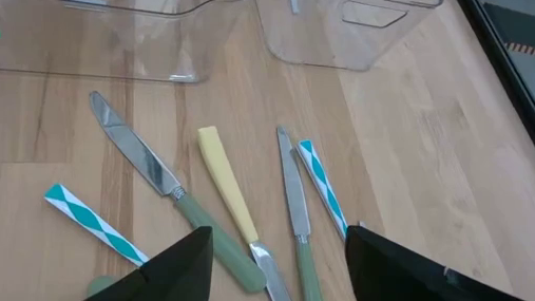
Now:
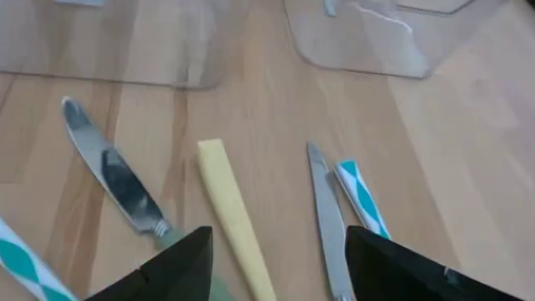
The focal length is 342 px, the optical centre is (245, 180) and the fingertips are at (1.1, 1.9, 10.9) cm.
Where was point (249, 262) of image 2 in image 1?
[238, 213]
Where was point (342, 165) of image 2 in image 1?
[302, 144]
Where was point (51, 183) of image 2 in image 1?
[93, 161]
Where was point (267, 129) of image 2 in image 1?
[247, 115]
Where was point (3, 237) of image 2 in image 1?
[73, 201]
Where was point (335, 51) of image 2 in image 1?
[297, 47]
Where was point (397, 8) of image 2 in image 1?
[345, 20]
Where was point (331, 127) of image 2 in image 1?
[294, 112]
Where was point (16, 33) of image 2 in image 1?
[39, 35]
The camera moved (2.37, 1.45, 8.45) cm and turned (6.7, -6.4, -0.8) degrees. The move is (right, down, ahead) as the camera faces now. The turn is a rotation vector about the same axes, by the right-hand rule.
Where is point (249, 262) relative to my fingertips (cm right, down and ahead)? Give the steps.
Same point in image 1: (238, 213)
Lens distortion: small
With the camera's turn undone = (238, 213) rotated by (-6.7, 6.4, 0.8) degrees = (276, 254)
Parallax in x = 276 − 249 = 27 px
Pixels from centre = 276 − 245 = 31 px
Depth = (focal length × move right − pixels from centre × move ahead) ÷ parallax = (342 × 2.37 − 31 × 8.45) ÷ 27 = (810.54 − 261.95) ÷ 27 = 548.59 ÷ 27 = 20.3 cm
Right of the camera = (x − centre x) × depth ÷ focal length = (249 − 245) × 20.3 ÷ 342 = 0.2 cm
Down from the camera = (y − centre y) × depth ÷ focal length = (262 − 180) × 20.3 ÷ 342 = 4.9 cm
From the fingertips = (right, down, depth) − fingertips = (0.2, 4.9, 20.3) − (1.1, 1.9, 10.9) = (-0.9, 3.0, 9.4) cm
Between the fingers? no
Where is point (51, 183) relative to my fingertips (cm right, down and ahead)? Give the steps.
Same point in image 1: (93, 161)
Lens distortion: small
With the camera's turn undone = (93, 161) rotated by (-6.7, 6.4, 0.8) degrees = (137, 199)
Parallax in x = 137 − 51 = 86 px
Pixels from centre = 137 − 245 = -108 px
Depth = (focal length × move right − pixels from centre × move ahead) ÷ parallax = (342 × 2.37 − (-108) × 8.45) ÷ 86 = (810.54 − (-912.6)) ÷ 86 = 1723.14 ÷ 86 = 20.0 cm
Right of the camera ≈ -11.5 cm
Down from the camera ≈ 0.2 cm
From the fingertips = (right, down, depth) − fingertips = (-11.5, 0.2, 20.0) − (1.1, 1.9, 10.9) = (-12.6, -1.7, 9.1) cm
Between the fingers? no
